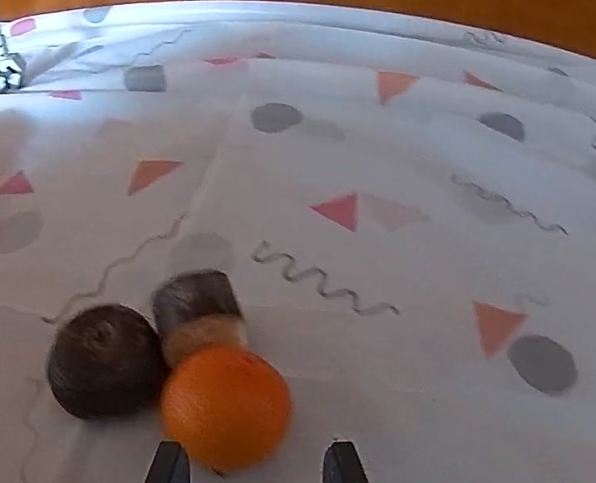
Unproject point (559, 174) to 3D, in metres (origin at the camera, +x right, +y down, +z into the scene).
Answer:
(0.153, -0.044, 0.272)

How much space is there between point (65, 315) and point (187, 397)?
0.089m

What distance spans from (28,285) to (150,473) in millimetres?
151

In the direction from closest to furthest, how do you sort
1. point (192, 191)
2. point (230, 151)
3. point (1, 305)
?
point (1, 305) → point (192, 191) → point (230, 151)

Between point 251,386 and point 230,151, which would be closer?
point 251,386

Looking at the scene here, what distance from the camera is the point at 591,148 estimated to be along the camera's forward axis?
282 mm

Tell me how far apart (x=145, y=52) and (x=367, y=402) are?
1.120ft

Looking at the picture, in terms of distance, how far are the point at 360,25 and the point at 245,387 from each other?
34.3 centimetres

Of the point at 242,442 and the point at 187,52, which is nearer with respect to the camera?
the point at 242,442

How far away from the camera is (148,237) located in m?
0.235

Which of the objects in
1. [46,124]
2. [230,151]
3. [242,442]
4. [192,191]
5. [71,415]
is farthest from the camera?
[46,124]

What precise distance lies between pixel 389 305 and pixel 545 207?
0.122m

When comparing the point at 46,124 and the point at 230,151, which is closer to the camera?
the point at 230,151

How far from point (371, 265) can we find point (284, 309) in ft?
0.148

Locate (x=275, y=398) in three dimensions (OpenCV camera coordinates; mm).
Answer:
(-6, 46, 144)

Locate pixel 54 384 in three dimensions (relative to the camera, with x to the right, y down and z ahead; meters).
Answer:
(-0.084, 0.047, 0.156)

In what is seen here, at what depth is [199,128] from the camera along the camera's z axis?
0.992 ft

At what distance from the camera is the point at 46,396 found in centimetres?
16.9

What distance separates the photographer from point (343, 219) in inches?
9.70

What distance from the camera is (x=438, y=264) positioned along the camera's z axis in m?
0.225

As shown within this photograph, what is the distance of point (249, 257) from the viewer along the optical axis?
227 mm

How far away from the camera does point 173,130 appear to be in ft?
0.990

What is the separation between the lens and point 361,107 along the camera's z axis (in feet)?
1.016
